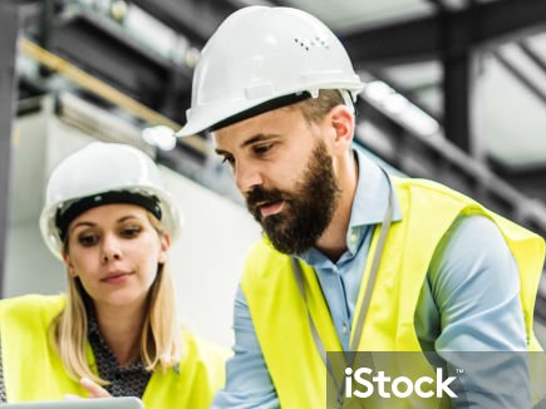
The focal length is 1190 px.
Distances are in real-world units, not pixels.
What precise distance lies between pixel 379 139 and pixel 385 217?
15.5ft

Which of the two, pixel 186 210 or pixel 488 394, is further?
pixel 186 210

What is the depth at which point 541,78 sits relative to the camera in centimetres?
826

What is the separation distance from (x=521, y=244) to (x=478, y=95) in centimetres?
550

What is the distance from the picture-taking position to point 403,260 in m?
1.58

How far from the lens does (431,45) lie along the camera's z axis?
707cm

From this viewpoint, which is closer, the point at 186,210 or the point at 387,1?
the point at 186,210

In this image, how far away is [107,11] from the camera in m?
4.26

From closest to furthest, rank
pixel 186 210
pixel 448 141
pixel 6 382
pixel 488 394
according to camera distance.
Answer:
pixel 488 394
pixel 6 382
pixel 186 210
pixel 448 141

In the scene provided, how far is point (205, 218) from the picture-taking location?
3.79 m

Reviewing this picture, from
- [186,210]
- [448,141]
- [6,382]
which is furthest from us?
[448,141]

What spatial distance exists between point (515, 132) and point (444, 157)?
8.06 feet

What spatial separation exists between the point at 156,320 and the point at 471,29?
5268 millimetres

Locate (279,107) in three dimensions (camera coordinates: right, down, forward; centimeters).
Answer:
(1, -13, 166)

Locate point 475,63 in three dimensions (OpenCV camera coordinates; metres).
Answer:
(1.17, -0.82, 7.00)

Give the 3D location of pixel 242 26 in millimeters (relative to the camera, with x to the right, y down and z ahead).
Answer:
(-44, -257, 1730)

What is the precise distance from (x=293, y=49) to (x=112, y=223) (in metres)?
0.58

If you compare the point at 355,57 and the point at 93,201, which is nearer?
the point at 93,201

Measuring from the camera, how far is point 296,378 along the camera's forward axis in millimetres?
1677

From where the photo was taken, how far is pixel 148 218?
2.14m

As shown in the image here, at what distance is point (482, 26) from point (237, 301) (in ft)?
18.0

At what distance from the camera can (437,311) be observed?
5.26 ft

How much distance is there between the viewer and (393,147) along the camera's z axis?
6.41 meters
